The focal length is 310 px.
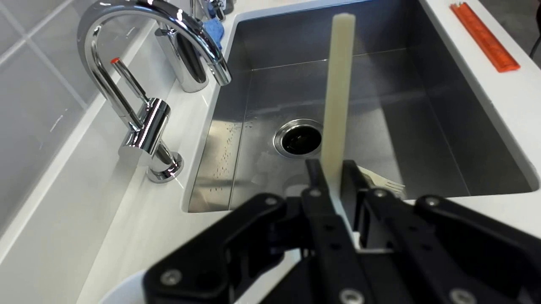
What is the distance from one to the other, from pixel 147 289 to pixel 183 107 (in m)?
0.494

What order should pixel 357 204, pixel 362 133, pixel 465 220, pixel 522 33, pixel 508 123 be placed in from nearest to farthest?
1. pixel 465 220
2. pixel 357 204
3. pixel 508 123
4. pixel 362 133
5. pixel 522 33

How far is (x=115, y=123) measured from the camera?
0.426 metres

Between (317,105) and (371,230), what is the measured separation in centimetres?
64.1

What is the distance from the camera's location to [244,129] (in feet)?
2.404

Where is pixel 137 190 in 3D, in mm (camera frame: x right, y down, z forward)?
(-190, 52, 436)

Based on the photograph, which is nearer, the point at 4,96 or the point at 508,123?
the point at 4,96

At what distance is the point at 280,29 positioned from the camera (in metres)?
0.785

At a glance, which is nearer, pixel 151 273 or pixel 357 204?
pixel 151 273

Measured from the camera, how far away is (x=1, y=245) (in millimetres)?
285

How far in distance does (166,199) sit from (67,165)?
0.121 metres

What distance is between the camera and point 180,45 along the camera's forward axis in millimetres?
510

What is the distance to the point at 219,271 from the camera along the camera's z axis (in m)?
0.086

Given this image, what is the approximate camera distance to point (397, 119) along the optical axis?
65.2 cm

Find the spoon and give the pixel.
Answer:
[338, 92]

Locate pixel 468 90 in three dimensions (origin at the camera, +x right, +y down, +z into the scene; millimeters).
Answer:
(297, -96, 472)

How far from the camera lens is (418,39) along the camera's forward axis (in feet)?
2.262

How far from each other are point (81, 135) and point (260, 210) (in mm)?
344
